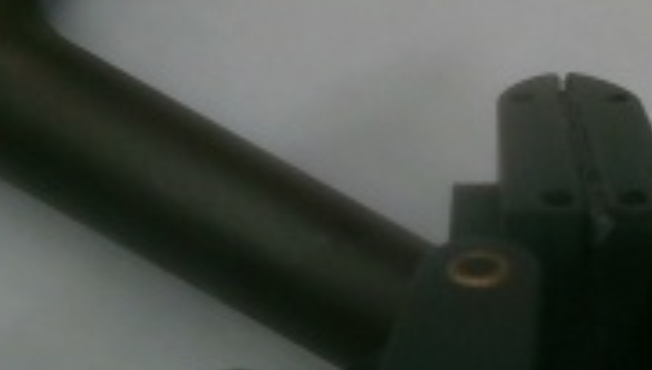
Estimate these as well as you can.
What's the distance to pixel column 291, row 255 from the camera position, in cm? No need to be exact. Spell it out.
Nine centimetres

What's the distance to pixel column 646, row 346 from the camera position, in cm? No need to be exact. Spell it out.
Eight centimetres

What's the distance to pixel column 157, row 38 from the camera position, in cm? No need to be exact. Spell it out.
Thirteen centimetres

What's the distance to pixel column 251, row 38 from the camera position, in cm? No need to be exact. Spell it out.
Thirteen centimetres

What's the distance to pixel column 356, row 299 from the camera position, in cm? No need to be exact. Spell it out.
Nine centimetres

